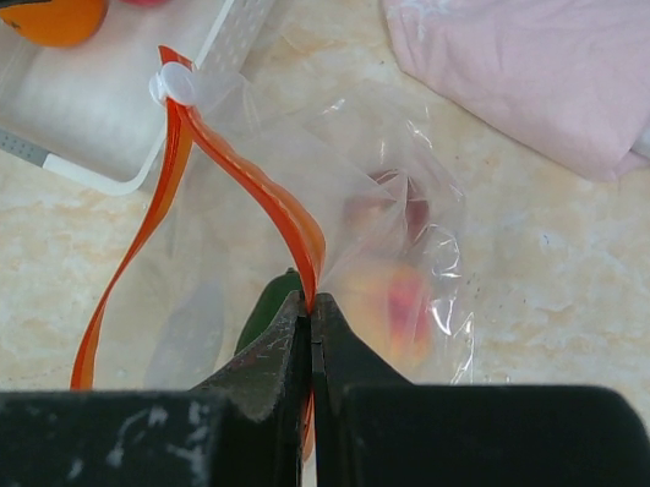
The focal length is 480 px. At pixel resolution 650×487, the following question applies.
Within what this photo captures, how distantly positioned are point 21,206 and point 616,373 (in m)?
0.475

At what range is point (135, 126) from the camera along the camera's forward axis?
1.253ft

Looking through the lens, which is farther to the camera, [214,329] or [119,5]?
[119,5]

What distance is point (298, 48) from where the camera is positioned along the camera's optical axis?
0.388 m

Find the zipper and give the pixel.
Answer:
(249, 175)

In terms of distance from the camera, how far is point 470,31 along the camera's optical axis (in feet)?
1.104

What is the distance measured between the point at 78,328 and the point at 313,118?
24.6 cm

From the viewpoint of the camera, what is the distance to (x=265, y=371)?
3.40 inches

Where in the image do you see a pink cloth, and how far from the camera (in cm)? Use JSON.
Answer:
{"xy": [545, 49], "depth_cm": 32.0}

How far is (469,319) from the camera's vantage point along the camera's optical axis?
357 millimetres

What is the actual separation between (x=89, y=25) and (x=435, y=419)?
426 mm

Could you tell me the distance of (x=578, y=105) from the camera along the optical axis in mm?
316

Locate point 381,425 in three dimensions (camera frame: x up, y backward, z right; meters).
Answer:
(-0.012, -0.033, 0.004)

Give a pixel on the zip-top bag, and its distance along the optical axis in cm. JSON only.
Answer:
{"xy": [422, 171], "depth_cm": 37.2}

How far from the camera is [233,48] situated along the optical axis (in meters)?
0.343

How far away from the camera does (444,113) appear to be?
376 millimetres

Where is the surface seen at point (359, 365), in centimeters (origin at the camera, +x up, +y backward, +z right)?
(-2.2, -8.9, 0.6)

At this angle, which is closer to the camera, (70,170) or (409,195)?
(70,170)

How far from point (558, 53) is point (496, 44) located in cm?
4.1

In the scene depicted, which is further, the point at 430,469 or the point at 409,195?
the point at 409,195
